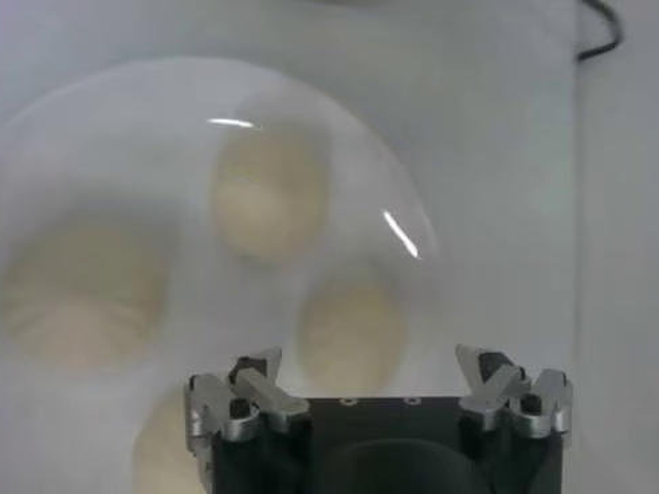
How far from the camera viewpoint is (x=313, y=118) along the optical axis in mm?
311

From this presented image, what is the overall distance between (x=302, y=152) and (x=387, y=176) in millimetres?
66

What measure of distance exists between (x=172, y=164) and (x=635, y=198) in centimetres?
38.9

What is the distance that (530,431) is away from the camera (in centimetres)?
14.1

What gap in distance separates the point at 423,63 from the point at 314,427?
12.80 inches

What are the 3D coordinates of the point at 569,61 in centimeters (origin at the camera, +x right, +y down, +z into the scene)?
(24.9, -19.3, 44.9)

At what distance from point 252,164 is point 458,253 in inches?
7.34

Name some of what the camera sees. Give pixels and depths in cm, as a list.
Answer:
- baozi (349, 329): 32.5 cm
- plate (118, 148): 27.0 cm

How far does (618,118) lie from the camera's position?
16.14 inches

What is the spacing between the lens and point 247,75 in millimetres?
290

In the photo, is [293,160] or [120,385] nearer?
[120,385]

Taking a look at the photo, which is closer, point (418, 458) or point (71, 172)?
point (418, 458)

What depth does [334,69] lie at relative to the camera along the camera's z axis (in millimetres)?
342

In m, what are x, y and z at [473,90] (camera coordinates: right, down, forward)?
(0.130, -0.141, 0.396)

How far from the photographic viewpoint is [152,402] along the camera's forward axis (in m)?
0.271

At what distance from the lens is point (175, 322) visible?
28.0 cm

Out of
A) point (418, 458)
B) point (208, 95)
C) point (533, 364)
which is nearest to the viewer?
point (418, 458)

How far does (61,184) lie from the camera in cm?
25.6
